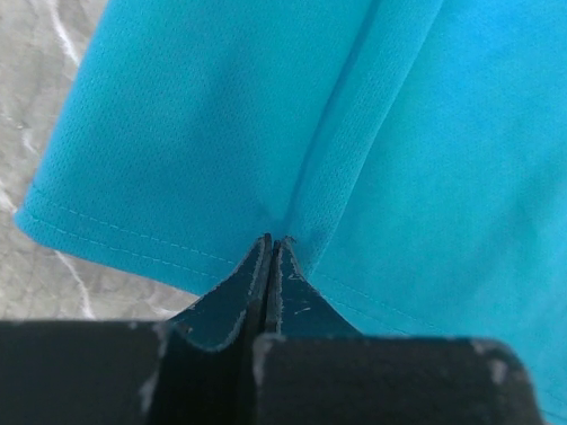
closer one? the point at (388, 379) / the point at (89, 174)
the point at (388, 379)
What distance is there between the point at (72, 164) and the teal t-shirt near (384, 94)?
0.109 meters
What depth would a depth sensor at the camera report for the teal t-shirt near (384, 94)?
0.154 meters
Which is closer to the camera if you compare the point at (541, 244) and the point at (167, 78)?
the point at (167, 78)
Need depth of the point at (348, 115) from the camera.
0.155 meters
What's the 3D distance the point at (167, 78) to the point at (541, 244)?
0.170 meters
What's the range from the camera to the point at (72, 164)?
0.146 meters
